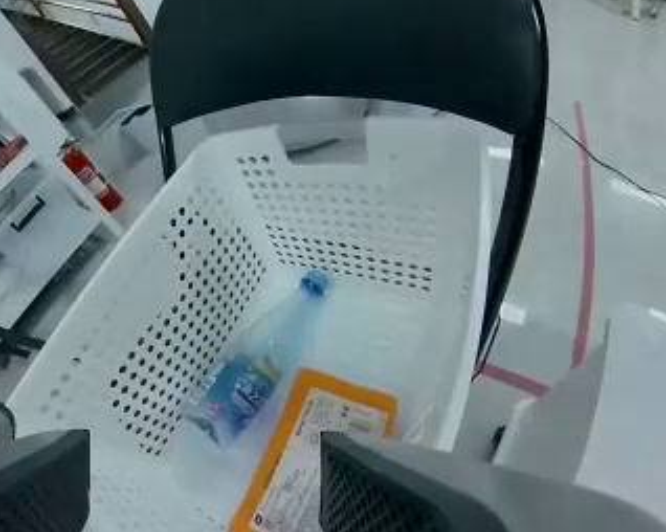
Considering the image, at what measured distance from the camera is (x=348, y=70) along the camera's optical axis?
0.263 meters

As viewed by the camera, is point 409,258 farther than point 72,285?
No

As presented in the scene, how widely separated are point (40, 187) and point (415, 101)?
52.43 inches

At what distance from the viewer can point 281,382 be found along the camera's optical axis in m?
0.322

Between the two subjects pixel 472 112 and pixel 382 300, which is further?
pixel 382 300

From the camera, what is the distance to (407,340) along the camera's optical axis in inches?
14.15

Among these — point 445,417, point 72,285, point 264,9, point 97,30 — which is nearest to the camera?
point 445,417

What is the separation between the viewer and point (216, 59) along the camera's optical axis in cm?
30.3

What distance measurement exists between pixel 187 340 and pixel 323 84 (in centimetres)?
28.9

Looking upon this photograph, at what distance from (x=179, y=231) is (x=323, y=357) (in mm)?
211

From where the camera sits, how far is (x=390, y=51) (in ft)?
0.786

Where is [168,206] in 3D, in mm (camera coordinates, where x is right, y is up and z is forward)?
(-147, 58, 262)

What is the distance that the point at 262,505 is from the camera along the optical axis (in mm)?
207

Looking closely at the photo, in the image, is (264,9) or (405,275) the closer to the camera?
(264,9)

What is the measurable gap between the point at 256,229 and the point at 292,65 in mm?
188

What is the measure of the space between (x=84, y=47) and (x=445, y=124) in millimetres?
4893

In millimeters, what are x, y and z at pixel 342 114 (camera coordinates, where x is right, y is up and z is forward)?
(64, 594, 1240)

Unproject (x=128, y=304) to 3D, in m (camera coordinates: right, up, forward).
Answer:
(-0.173, -0.034, 0.232)

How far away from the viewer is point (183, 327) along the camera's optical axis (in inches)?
11.67

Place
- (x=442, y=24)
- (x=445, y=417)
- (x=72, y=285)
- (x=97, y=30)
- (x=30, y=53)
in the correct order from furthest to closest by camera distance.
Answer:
(x=97, y=30) → (x=30, y=53) → (x=72, y=285) → (x=442, y=24) → (x=445, y=417)

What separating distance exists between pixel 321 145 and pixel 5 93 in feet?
4.988

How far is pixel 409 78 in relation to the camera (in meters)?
0.245

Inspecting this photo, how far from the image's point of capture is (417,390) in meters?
0.326
